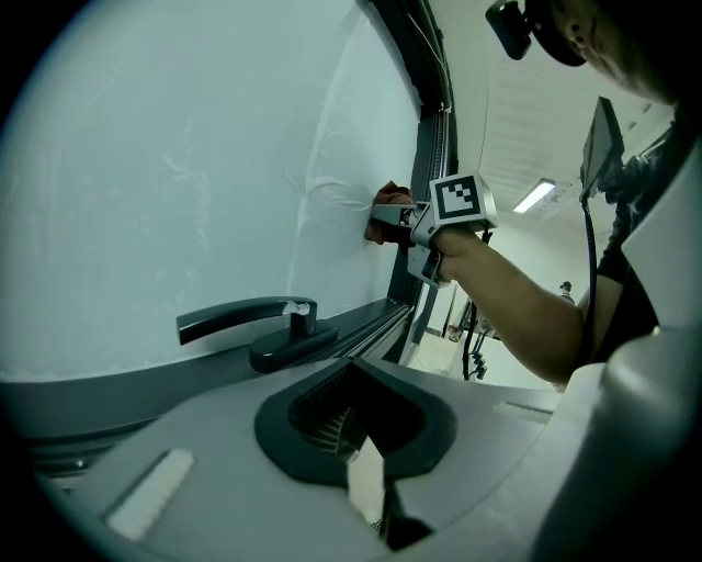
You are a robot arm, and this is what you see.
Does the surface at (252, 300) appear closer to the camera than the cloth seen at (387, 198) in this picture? Yes.
